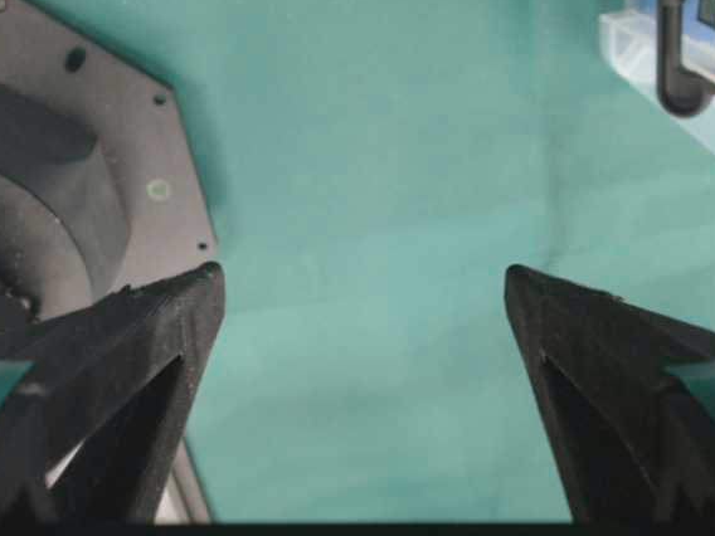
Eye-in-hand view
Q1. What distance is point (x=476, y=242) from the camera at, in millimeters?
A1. 449 millimeters

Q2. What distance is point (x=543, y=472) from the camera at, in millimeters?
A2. 542 millimeters

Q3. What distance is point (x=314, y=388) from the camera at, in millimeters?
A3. 487 millimeters

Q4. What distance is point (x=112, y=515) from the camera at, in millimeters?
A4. 126 millimeters

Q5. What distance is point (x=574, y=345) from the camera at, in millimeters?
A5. 124 millimeters

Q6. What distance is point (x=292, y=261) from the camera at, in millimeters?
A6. 442 millimeters

